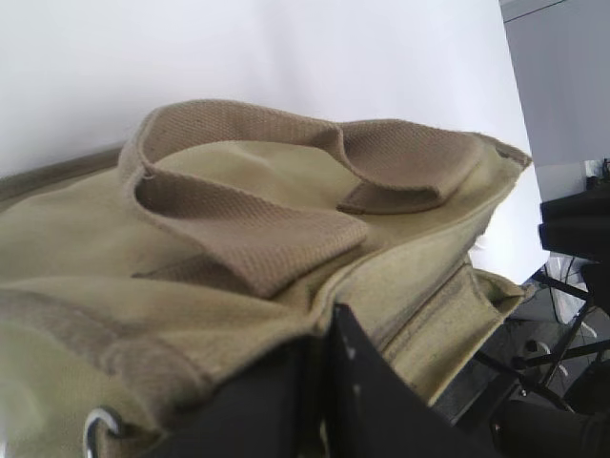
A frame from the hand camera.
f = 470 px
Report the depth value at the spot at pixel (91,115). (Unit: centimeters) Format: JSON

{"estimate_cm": 28.6}

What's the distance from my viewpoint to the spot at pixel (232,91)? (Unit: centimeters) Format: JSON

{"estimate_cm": 34.9}

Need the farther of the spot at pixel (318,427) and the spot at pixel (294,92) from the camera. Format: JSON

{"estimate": "spot at pixel (294,92)"}

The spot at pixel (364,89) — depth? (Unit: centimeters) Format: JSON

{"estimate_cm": 44.1}

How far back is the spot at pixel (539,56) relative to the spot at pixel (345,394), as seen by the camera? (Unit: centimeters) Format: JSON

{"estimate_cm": 77.2}

